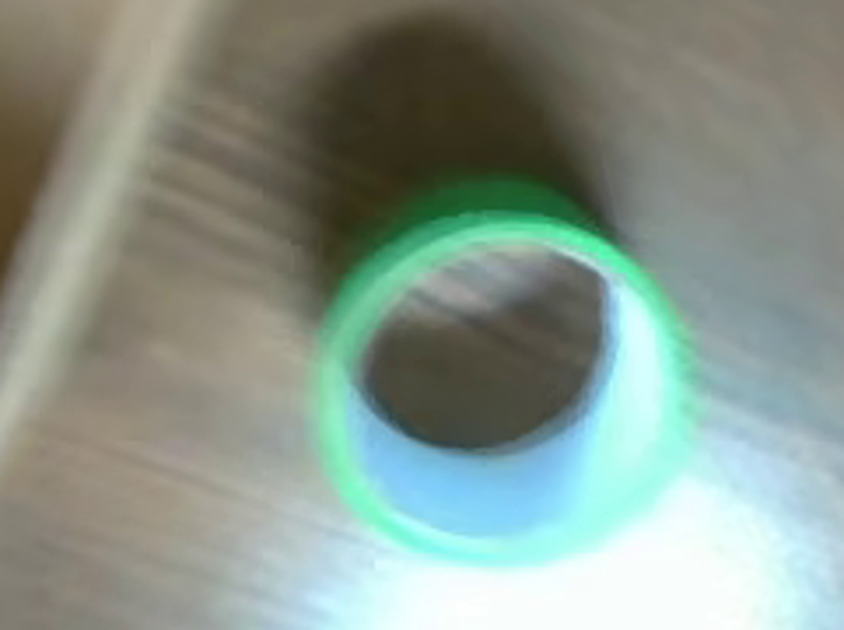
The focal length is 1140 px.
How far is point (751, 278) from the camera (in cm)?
32.8
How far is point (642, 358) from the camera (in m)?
0.295
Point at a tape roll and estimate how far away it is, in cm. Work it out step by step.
Position in the image: (506, 505)
Opposite edges: (316, 372), (684, 372)
Size in pixels = 684 - 316 = 368 px
Physical size ≈ 8.9 cm
Depth = focal length · physical size / size in pixels = 1140 · 8.9 / 368 = 27.6 cm
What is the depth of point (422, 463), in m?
0.316
